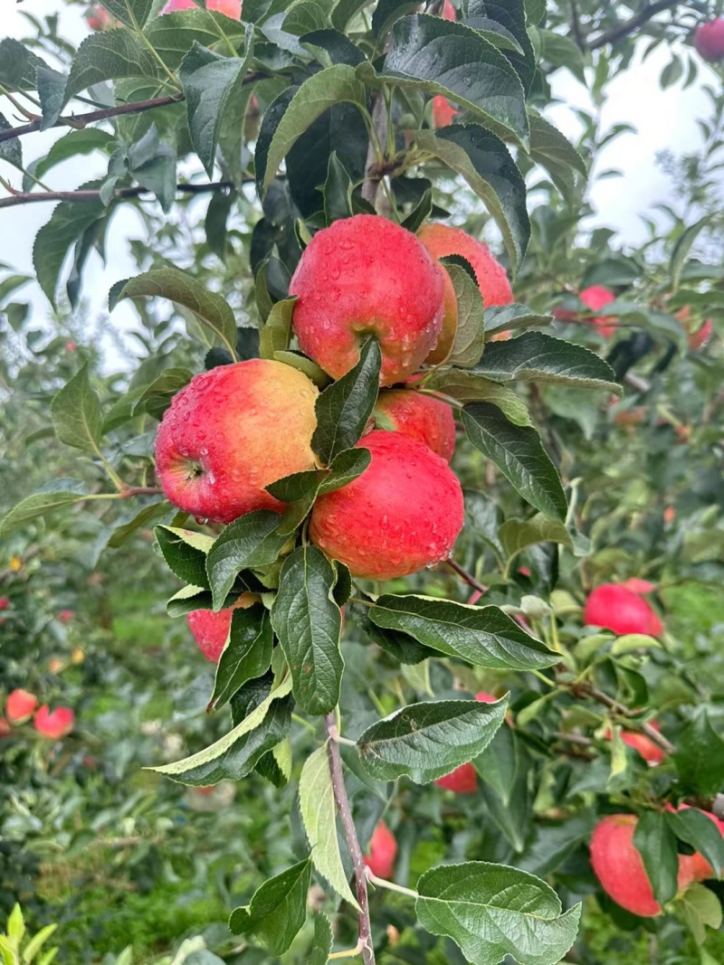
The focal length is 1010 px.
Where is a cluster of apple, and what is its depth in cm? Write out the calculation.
Location: (283, 400)
Edges: (202, 647), (442, 226)
Apparent span = √((442 − 202)² + (647 − 226)²) = 485 px
Real span ≈ 22.6 cm
Distance from the camera = focal length × real span ÷ apparent span = 1010 × 22.6 ÷ 485 = 47.1 cm
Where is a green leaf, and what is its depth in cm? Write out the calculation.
Location: (463, 631)
Edges: (375, 604), (558, 658)
Apparent span = √((558 − 375)² + (658 − 604)²) = 191 px
Real span ≈ 8.3 cm
Distance from the camera = focal length × real span ÷ apparent span = 1010 × 8.3 ÷ 191 = 43.9 cm
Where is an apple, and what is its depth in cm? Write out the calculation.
Location: (367, 298)
Edges: (333, 224), (404, 376)
Apparent span = √((404 − 333)² + (376 − 224)²) = 168 px
Real span ≈ 8.0 cm
Distance from the camera = focal length × real span ÷ apparent span = 1010 × 8.0 ÷ 168 = 48.1 cm
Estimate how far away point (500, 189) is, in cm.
50.1
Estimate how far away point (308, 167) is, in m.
0.566
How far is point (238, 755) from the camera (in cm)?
42.8
